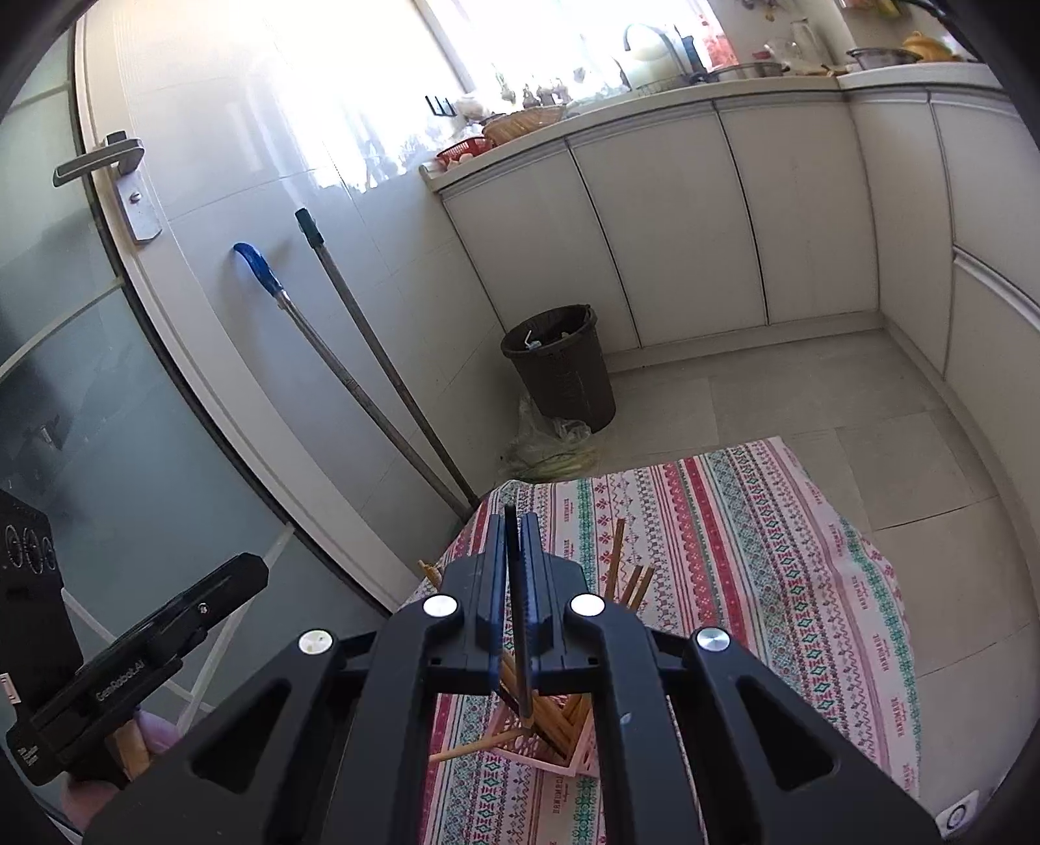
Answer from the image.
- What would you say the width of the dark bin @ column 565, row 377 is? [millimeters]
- 216 mm
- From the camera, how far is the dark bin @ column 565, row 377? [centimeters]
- 97.4 cm
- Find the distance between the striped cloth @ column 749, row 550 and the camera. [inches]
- 14.2 in
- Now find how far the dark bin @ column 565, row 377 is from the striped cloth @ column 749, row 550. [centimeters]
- 67.7 cm
